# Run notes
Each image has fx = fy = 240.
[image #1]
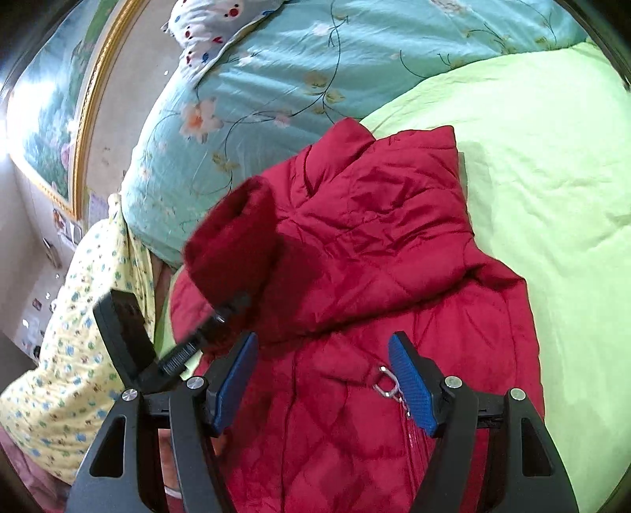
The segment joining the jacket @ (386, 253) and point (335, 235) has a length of 5 centimetres.
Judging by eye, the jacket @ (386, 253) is 20 centimetres from the camera.
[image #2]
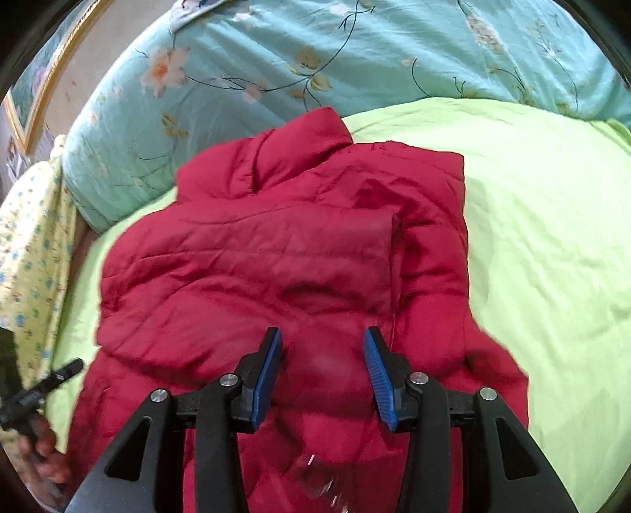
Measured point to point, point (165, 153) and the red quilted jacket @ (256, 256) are 41 centimetres apart.
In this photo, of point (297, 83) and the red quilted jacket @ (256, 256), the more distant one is point (297, 83).
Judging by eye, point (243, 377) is 8 centimetres from the camera.
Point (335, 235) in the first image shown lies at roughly 23 centimetres from the camera.
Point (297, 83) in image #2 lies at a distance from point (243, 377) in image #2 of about 38 centimetres.
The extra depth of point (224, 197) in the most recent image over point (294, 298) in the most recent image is 15 centimetres.
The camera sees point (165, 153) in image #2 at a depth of 36 centimetres.
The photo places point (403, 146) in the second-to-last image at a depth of 23 centimetres.
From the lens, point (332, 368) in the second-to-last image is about 19 centimetres away.
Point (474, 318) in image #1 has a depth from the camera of 13 centimetres.
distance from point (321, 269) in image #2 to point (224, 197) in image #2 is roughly 22 centimetres
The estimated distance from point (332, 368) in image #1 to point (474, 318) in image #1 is 12 centimetres.
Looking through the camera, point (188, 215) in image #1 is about 60 centimetres away.
